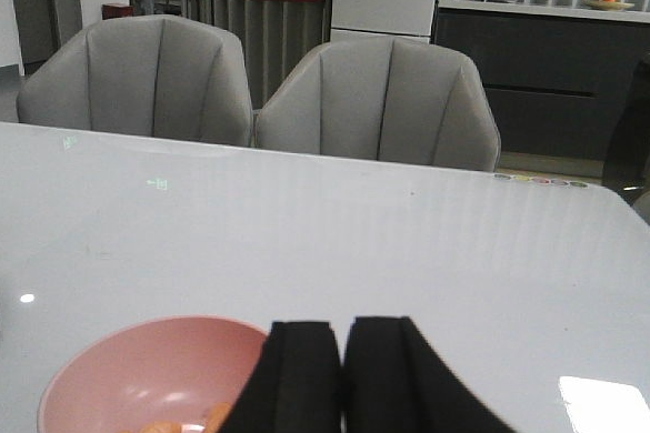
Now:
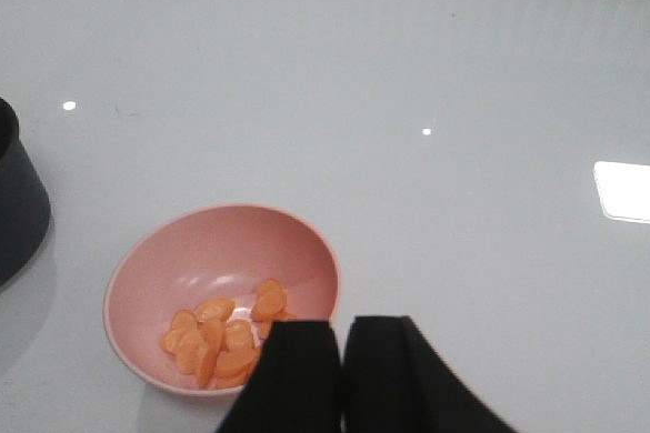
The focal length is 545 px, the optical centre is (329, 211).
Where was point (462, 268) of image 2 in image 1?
hidden
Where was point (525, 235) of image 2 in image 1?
[490, 373]
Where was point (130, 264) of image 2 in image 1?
[76, 367]
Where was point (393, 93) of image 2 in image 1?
[359, 248]
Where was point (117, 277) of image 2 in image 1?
[59, 376]
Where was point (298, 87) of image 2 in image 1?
[268, 239]
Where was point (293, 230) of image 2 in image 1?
[254, 344]
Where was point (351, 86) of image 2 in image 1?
[319, 240]
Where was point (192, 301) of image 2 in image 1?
[136, 421]
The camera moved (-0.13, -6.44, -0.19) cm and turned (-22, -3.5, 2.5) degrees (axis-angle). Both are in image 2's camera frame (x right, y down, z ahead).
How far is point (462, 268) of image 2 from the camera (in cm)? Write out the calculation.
Same point in image 1: hidden, so can't triangulate
Depth ≈ 40.0 cm
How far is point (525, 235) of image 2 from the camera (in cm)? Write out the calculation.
Same point in image 1: (490, 373)
Lens distortion: small
Corrected for the turn = (490, 373) rotated by (22, 3.5, -2.5) degrees = (523, 152)
Disparity in y = 152 - 235 = -83 px
Pixels from centre = 152 - 211 = -59 px
Depth = (focal length × move down - pixels from centre × move ahead) / disparity = (545 × (-6.44) - (-59) × (-0.19)) / (-83) = (-3509.8 - 11.21) / (-83) = -3521.01 / (-83) = 42.4 cm
